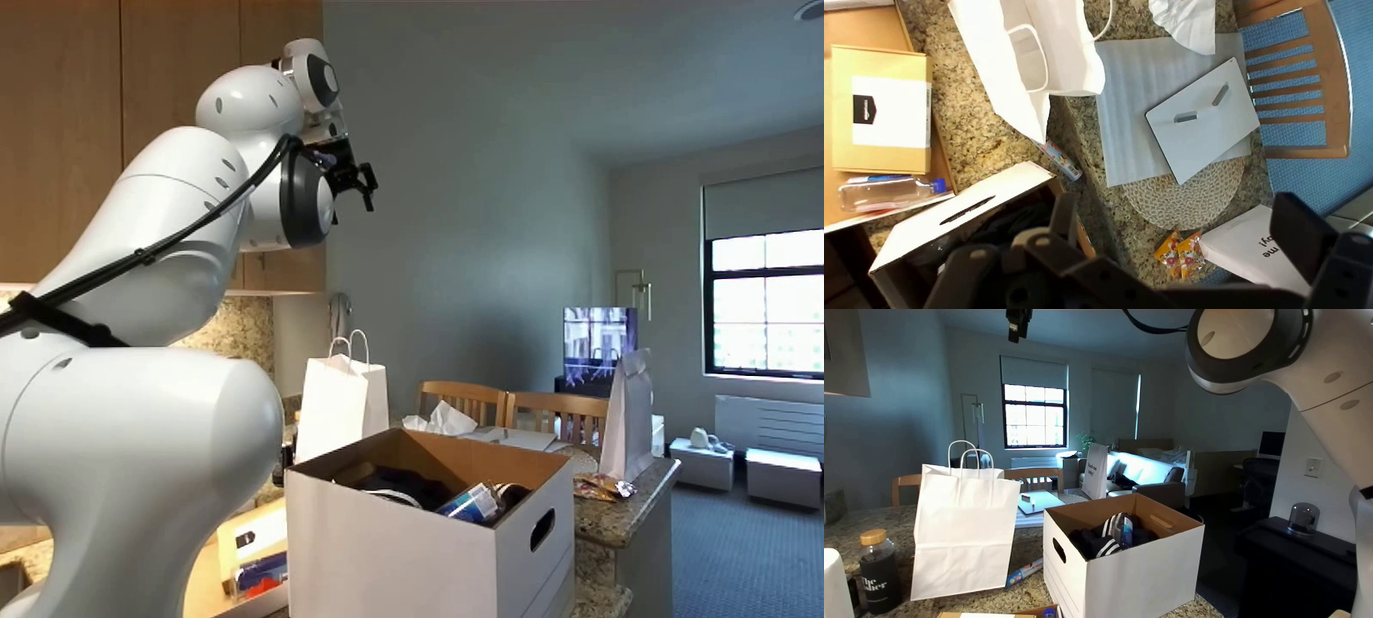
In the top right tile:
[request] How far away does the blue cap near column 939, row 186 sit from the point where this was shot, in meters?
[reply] 0.75 meters
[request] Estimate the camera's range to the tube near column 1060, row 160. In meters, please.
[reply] 0.87 meters
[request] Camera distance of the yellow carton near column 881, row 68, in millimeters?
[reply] 689 millimeters
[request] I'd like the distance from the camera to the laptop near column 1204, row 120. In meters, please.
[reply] 0.90 meters
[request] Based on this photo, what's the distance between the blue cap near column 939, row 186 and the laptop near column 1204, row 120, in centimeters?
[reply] 62 centimeters
